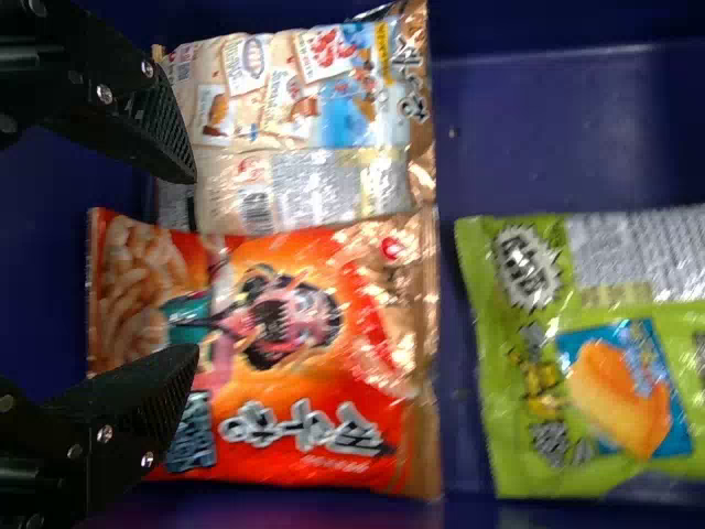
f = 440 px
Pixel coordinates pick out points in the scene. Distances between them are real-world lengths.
1. Measure the straight-line distance from pixel (x=449, y=295) to pixel (x=573, y=278). Use a full sentence.
As the crow flies, pixel (x=449, y=295) to pixel (x=573, y=278) is 7.9 cm.
2. Taking 18 cm as the threshold, is pixel (x=384, y=240) beyond it from the camera? Answer yes or no.
yes
3. depth of pixel (x=22, y=220)
Use a full sentence.
Seen from the camera, pixel (x=22, y=220) lies at a depth of 23.8 cm.
4. What depth does the camera see pixel (x=508, y=241) at? Use a full sentence.
Pixel (x=508, y=241) lies at roughly 26.2 cm from the camera.
5. please estimate depth for pixel (x=449, y=295)
Use a full sentence.
Looking through the camera, pixel (x=449, y=295) is about 29.1 cm away.
6. Give an estimate of the distance between pixel (x=448, y=72) and pixel (x=508, y=241). Use a full sentence.
The segment joining pixel (x=448, y=72) and pixel (x=508, y=241) has a length of 14.2 cm.
7. Pixel (x=325, y=373) or pixel (x=448, y=72): which one is farther away from the camera? Use a full sentence.
Depth comparison of pixel (x=325, y=373) and pixel (x=448, y=72): the farther is pixel (x=448, y=72).
